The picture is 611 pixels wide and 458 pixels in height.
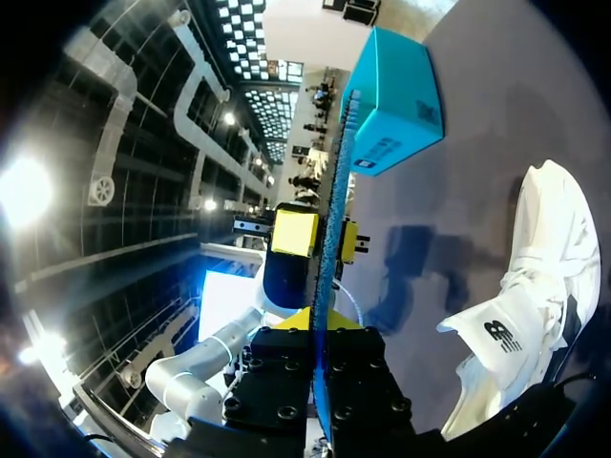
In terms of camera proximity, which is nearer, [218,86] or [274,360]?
[274,360]

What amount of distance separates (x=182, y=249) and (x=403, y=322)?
23.235 ft

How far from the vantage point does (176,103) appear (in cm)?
367.0

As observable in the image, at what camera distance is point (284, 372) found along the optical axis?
0.212ft

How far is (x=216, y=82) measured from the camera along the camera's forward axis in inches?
190.28

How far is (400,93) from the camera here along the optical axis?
10.53 inches

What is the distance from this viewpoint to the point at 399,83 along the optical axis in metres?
0.266

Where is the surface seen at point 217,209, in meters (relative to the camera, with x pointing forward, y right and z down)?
(7.076, -3.953, -0.983)

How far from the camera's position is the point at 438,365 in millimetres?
224

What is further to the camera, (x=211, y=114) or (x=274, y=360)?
(x=211, y=114)

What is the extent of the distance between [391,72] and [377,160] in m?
0.247

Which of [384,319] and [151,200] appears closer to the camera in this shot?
[384,319]

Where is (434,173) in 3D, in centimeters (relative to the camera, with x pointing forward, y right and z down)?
(32.0, 21.8, -11.6)

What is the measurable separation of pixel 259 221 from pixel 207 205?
7613 mm

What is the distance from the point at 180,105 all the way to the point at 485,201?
6717mm

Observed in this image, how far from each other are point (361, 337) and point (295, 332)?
3.0cm

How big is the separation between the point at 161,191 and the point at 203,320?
477.6 cm

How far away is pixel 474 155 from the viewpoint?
21.7cm

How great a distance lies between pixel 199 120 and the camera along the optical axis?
4.910 meters

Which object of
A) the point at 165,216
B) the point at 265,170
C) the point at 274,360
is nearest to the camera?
the point at 274,360

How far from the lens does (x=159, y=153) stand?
384.8 centimetres

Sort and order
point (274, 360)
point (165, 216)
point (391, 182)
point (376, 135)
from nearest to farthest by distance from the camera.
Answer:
1. point (274, 360)
2. point (376, 135)
3. point (391, 182)
4. point (165, 216)

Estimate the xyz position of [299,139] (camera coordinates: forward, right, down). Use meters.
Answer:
(6.739, -0.711, -3.467)
